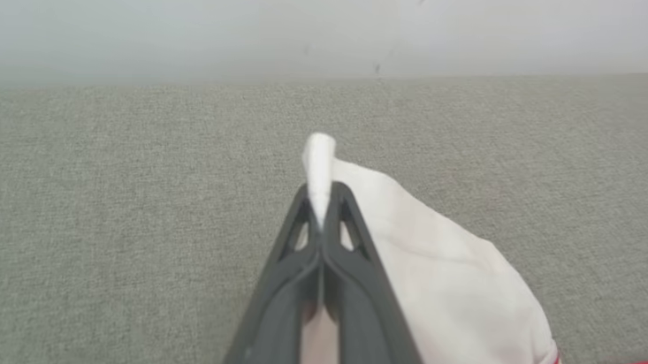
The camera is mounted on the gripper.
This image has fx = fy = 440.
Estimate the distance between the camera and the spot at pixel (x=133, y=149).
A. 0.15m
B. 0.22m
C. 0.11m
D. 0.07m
B
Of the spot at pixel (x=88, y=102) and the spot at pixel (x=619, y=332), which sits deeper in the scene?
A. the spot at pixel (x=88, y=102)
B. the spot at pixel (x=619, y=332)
A
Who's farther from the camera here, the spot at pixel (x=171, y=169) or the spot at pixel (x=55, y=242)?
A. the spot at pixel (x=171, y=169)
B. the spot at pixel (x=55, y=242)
A
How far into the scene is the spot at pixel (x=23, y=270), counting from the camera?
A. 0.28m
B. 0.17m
B
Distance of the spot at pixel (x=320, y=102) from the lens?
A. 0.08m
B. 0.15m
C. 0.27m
C
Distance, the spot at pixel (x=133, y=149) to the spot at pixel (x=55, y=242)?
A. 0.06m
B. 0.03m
A
